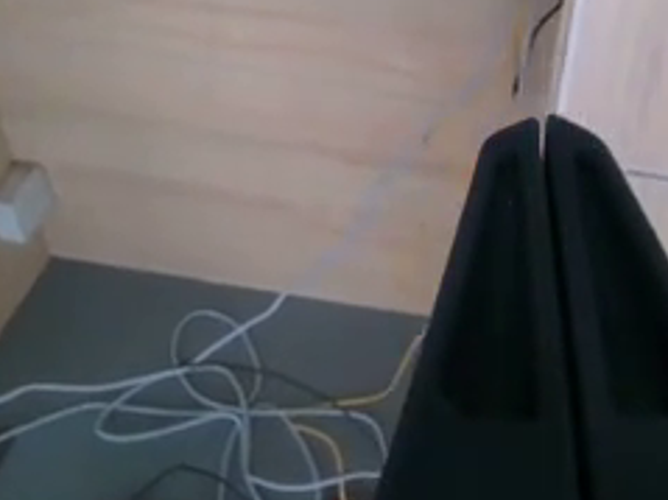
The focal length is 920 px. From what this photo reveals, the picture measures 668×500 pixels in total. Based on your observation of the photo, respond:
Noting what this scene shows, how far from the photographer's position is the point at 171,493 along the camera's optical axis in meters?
1.25

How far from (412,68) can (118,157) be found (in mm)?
452

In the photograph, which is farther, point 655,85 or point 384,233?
point 384,233

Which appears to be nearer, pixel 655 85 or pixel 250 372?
pixel 655 85

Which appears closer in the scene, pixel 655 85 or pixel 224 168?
pixel 655 85

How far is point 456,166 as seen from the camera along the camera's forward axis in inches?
45.16

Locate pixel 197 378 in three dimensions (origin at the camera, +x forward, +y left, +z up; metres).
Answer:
(1.342, 0.177, -0.176)

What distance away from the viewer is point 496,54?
1.01 meters

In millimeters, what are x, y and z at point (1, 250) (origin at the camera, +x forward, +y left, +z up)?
(1372, 446, 3)

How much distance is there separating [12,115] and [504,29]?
67.7 centimetres

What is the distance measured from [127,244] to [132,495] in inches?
14.58

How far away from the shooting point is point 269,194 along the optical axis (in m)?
1.27

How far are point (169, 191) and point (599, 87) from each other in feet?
3.08

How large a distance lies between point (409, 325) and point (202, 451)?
1.084 feet

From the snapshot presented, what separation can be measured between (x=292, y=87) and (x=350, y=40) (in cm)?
11.1

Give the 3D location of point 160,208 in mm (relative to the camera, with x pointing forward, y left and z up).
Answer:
(1350, 231, 60)

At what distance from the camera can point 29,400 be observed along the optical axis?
135.2 centimetres

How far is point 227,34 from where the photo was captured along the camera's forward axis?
3.585 feet

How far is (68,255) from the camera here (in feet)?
4.88

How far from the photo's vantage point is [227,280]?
4.716 feet

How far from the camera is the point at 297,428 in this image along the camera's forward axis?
1.28m
